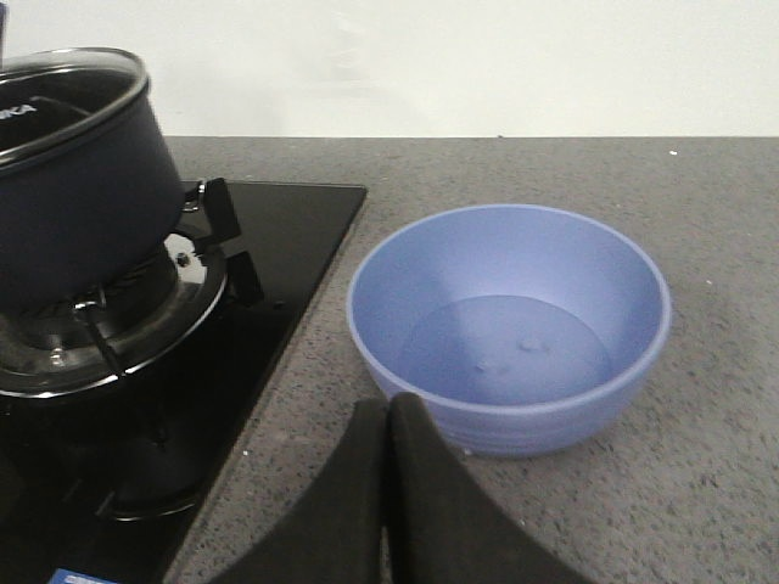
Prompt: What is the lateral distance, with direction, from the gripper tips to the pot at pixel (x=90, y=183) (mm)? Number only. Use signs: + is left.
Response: +154

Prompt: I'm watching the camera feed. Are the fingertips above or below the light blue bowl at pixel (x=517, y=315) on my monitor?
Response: below

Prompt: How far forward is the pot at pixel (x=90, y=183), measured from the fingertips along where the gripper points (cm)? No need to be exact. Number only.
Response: 21

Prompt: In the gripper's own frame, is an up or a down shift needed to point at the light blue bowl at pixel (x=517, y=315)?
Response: down

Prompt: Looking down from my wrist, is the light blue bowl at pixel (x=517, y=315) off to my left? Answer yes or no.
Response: no

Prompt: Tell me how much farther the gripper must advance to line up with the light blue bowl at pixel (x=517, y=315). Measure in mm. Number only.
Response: 219

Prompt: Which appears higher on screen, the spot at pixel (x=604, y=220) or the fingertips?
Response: the spot at pixel (x=604, y=220)

